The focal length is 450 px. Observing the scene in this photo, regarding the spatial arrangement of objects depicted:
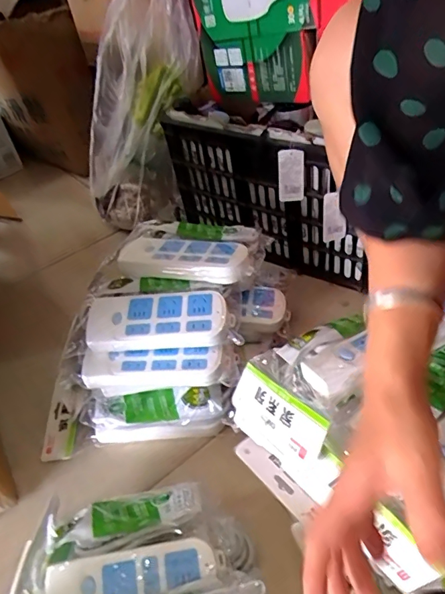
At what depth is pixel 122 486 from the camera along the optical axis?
0.63 meters

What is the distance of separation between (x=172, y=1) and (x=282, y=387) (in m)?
0.69

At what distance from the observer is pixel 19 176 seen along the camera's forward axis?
1.31 meters

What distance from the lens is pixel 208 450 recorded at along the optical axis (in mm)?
662

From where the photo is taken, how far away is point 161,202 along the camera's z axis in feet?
3.42

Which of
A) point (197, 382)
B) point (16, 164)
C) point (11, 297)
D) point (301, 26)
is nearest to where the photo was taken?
point (197, 382)

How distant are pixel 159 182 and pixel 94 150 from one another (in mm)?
151

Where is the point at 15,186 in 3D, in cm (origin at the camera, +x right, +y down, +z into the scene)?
(-57.7, -30.7, 126.3)

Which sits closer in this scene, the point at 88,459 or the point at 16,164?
the point at 88,459

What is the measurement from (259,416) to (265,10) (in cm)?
58.5

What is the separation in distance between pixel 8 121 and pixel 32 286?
0.56 metres

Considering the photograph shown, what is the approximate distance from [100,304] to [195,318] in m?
0.14

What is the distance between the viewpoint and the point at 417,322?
316 mm

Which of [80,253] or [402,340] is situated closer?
[402,340]

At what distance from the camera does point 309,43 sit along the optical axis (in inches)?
26.64

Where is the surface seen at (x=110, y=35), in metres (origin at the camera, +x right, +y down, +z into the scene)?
(-0.203, -0.475, 0.826)

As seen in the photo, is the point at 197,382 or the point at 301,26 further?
the point at 301,26

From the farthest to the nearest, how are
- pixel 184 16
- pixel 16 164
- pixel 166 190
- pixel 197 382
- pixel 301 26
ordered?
pixel 16 164 > pixel 166 190 > pixel 184 16 > pixel 301 26 > pixel 197 382

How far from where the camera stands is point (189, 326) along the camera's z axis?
0.60 metres

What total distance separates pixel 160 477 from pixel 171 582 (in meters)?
0.19

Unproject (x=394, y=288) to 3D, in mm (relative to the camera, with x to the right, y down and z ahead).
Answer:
(127, -6, 336)

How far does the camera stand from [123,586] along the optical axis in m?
0.46

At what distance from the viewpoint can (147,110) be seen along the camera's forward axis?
3.108 feet
